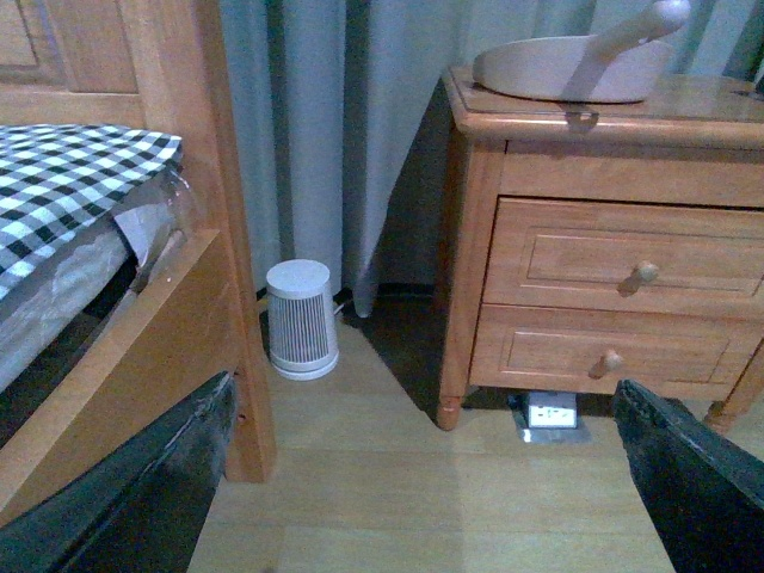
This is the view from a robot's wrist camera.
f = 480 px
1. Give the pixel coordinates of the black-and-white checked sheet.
72,179
